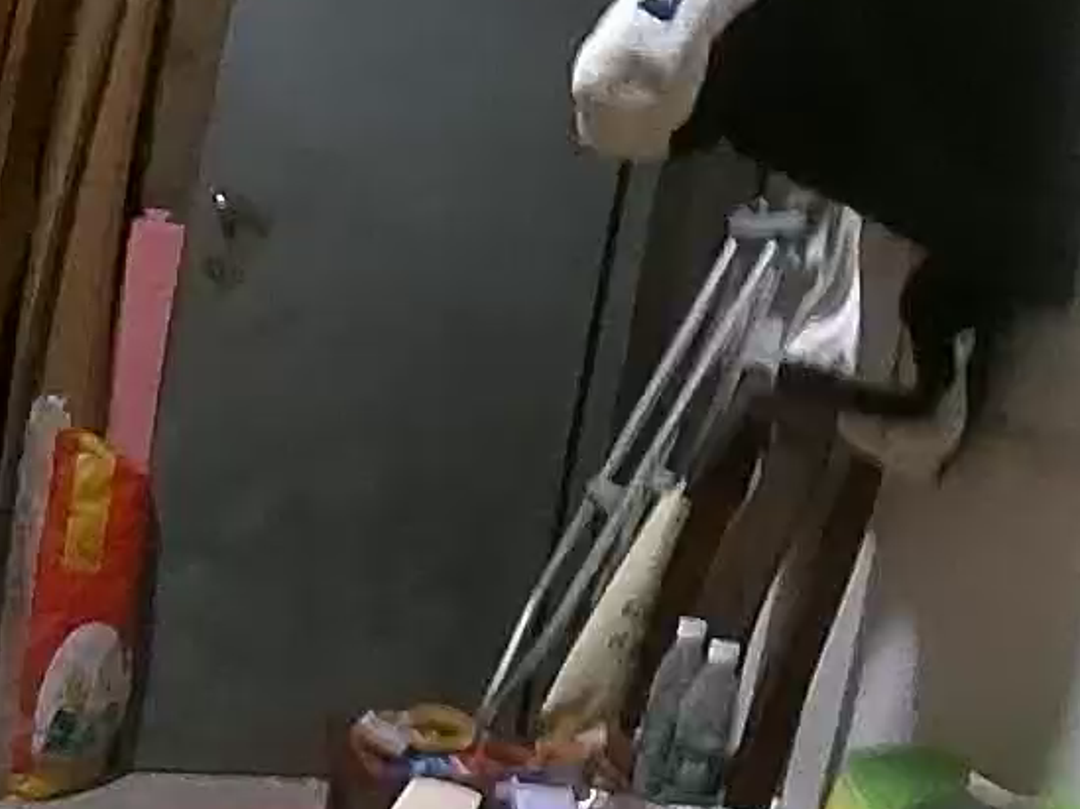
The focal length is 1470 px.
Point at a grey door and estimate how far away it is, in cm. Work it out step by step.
Position in the image: (394, 231)
Endpoints: (193, 210), (599, 285)
Apparent size = √((599 - 193)² + (285 - 210)²) = 413 px
Real size ≈ 75.4 cm
Depth = focal length × real size / apparent size = 1470 × 75.4 / 413 = 268.4 cm
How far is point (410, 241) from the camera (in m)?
2.553
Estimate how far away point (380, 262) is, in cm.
254.5
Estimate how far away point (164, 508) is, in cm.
250.8
